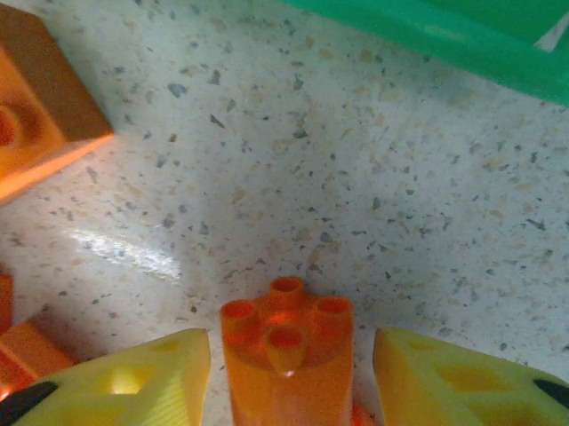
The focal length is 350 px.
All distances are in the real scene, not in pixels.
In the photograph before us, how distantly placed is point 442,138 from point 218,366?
92 mm

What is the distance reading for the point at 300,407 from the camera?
0.239 feet

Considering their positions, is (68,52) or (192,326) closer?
(68,52)

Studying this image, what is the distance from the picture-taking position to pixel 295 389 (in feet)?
0.23

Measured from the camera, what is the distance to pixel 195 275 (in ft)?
0.33

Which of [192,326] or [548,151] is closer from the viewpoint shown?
[548,151]

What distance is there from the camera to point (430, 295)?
9.7cm

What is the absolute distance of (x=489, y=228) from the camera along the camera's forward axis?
0.296 feet

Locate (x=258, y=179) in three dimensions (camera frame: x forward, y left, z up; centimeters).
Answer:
(9.0, 0.7, 1.0)

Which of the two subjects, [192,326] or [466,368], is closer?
[466,368]

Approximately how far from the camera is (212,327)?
10.4 cm

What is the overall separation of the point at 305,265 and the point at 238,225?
0.070 feet

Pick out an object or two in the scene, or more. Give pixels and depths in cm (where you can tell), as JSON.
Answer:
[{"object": "green bin", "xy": [444, 35]}, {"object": "orange brick", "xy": [285, 354], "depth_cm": 7.0}, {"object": "table", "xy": [356, 177], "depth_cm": 8.8}]

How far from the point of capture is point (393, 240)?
0.09 m

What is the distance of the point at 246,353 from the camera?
0.08 m

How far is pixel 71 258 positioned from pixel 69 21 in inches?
2.45

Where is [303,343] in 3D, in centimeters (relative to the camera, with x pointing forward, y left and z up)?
(7.2, -0.4, -2.6)

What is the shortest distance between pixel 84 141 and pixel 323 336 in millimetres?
69
